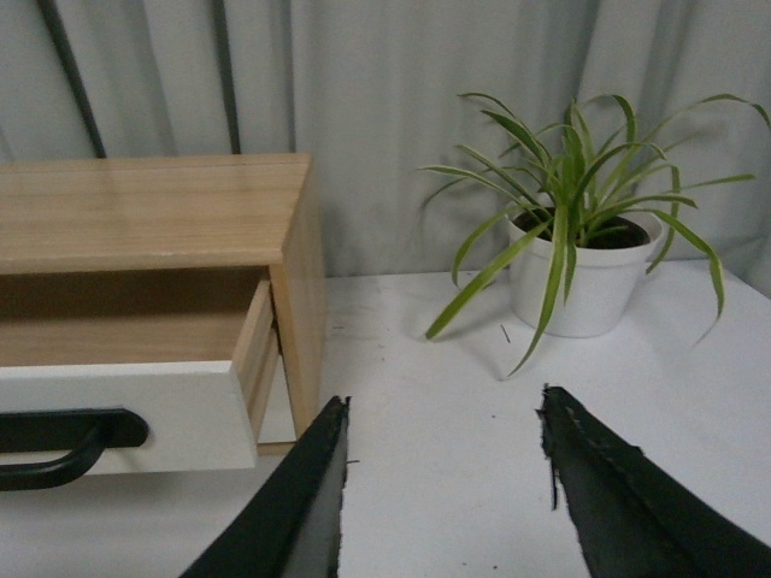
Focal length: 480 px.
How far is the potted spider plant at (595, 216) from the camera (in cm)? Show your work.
Actual size ≈ 29.5 cm
Endpoints: (595, 334), (596, 97)
Size in the image = sqrt((596 - 595)^2 + (334 - 97)^2) = 237 px
Depth = focal length * actual size / size in the image = 480 * 29.5 / 237 = 59.7 cm
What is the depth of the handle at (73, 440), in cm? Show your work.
Actual size ≈ 3.4 cm
Endpoints: (72, 411), (75, 478)
Size in the image = sqrt((75 - 72)^2 + (478 - 411)^2) = 67 px
Depth = focal length * actual size / size in the image = 480 * 3.4 / 67 = 24.4 cm
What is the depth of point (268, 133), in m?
0.578
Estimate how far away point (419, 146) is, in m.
0.613
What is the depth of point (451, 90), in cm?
58.0
